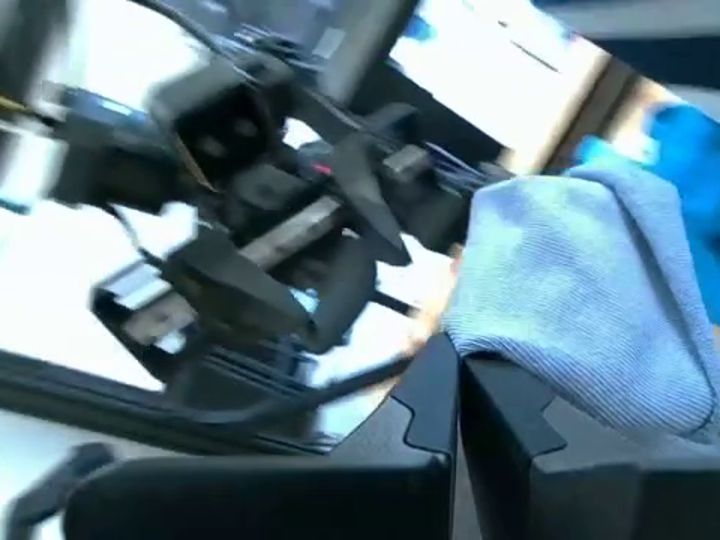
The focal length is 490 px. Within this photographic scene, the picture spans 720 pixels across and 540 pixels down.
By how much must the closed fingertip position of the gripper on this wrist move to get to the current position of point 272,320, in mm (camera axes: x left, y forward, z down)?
(55, 80, 0)

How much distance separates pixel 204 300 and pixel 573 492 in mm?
192

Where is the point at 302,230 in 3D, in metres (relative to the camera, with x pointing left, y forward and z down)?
(0.027, 0.241, -0.019)

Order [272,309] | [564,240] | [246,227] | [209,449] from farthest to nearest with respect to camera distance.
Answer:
1. [209,449]
2. [246,227]
3. [272,309]
4. [564,240]

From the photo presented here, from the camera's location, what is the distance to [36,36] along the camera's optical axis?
2.773m

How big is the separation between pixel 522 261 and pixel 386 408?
0.046m

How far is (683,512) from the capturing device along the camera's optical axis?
0.033 m

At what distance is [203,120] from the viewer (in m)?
0.227

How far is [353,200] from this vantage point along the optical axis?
0.209 metres

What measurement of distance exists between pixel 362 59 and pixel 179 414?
24.54 inches

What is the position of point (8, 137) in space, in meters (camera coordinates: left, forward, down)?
(1.940, 2.887, -0.737)

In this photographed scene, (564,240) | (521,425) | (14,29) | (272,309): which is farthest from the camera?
(14,29)

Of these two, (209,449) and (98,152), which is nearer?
(98,152)

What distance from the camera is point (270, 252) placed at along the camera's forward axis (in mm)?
238

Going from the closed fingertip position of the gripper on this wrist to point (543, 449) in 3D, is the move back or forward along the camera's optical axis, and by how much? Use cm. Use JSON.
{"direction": "back", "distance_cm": 5.0}

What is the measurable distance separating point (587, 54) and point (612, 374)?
2.155 ft

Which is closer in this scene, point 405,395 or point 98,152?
point 405,395

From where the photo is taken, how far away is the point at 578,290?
0.306 ft

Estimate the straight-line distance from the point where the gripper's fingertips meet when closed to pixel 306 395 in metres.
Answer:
0.495

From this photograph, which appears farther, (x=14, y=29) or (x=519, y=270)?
(x=14, y=29)

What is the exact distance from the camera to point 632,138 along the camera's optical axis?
0.490 meters

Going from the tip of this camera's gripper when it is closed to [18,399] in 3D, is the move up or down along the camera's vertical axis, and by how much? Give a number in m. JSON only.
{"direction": "down", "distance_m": 0.108}

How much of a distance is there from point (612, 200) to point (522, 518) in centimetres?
6.9

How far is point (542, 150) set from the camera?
611 millimetres

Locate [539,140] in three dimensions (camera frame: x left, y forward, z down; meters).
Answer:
(-0.243, 0.634, -0.176)

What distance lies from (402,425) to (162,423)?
1.805 ft

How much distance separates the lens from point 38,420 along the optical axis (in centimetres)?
53.0
